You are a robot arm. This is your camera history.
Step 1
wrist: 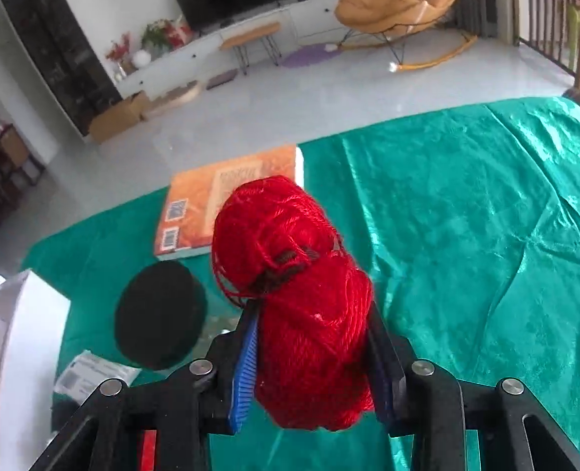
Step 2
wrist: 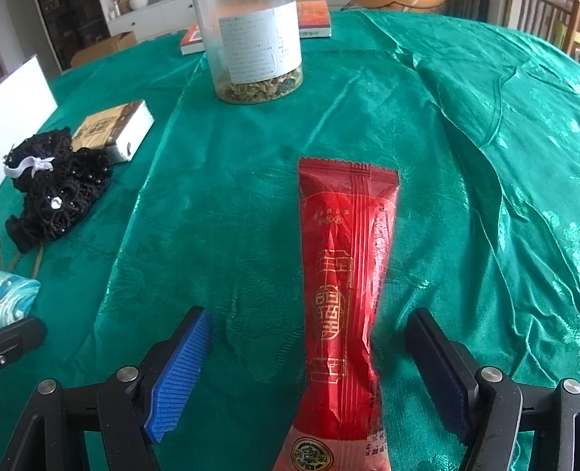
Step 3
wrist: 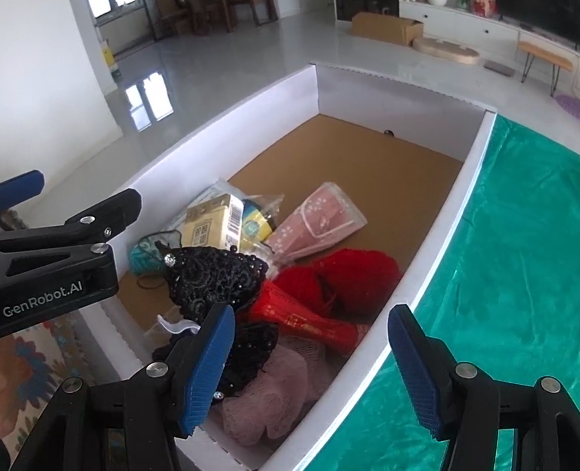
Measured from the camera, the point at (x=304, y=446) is 0.126 m away.
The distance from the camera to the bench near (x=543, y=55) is 1.394 m.
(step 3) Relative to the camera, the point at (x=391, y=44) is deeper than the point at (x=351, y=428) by 2.037 m.
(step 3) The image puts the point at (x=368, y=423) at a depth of 0.206 m.
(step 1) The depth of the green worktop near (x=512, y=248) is 0.245 m.
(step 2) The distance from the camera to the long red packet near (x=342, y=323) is 0.086 m.
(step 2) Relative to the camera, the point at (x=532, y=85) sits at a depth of 0.242 m.
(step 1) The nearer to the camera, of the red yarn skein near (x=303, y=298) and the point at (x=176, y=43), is the red yarn skein near (x=303, y=298).
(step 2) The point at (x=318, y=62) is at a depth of 0.279 m.
